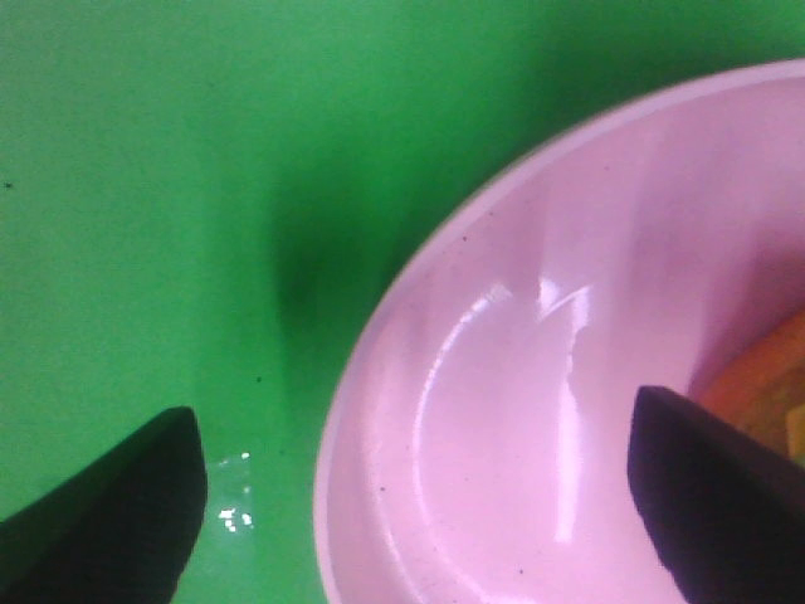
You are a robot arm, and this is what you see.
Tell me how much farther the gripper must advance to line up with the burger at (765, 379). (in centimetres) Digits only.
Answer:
2.6
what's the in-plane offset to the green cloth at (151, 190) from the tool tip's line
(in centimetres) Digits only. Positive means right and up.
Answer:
-5.2, 4.2
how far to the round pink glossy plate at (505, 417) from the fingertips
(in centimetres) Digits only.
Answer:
4.1
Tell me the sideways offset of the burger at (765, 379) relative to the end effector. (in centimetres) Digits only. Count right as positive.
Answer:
8.4
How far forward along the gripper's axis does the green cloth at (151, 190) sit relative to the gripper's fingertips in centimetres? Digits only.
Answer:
3.1
